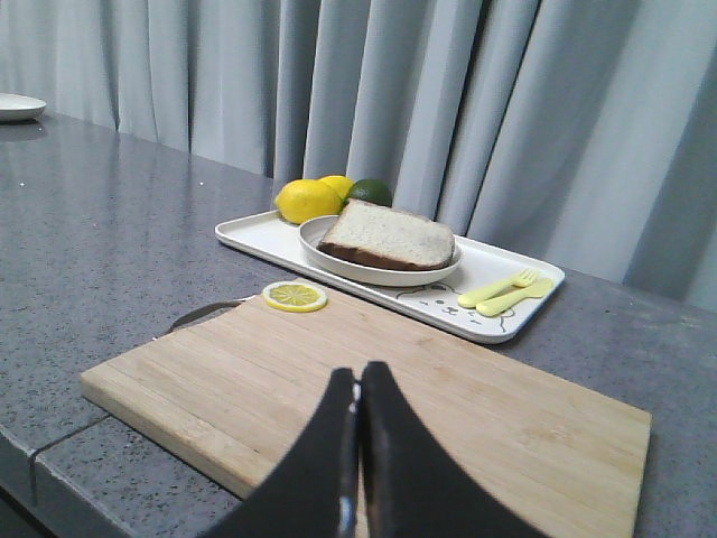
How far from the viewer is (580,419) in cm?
38.5

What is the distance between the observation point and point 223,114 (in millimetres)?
1042

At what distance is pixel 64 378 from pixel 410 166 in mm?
593

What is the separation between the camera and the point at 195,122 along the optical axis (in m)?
1.103

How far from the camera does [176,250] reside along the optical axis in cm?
62.0

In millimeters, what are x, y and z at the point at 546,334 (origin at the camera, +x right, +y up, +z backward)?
(188, -77, -546)

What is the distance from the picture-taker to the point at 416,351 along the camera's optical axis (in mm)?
442

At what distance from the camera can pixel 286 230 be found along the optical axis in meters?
0.729

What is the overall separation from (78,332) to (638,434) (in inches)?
16.39

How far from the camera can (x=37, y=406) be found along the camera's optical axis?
34.8 cm

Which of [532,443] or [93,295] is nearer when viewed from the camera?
[532,443]

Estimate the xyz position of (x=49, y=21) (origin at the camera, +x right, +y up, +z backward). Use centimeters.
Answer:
(-69.4, 53.2, -126.5)

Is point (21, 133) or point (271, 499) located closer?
point (271, 499)

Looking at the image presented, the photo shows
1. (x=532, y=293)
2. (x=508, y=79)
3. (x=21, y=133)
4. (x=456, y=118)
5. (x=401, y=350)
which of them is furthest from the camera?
(x=21, y=133)

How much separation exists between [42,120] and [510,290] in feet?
3.572

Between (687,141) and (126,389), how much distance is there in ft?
2.211

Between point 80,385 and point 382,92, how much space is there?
64.1cm

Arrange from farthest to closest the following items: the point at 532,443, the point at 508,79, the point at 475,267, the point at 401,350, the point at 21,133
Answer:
the point at 21,133 > the point at 508,79 > the point at 475,267 > the point at 401,350 > the point at 532,443

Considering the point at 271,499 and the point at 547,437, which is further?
the point at 547,437

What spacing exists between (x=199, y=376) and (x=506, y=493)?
20.5 cm

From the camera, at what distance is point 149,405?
0.337m

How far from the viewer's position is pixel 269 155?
1.029m

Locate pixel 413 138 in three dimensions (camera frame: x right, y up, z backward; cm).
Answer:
(8.9, 17.8, -83.6)
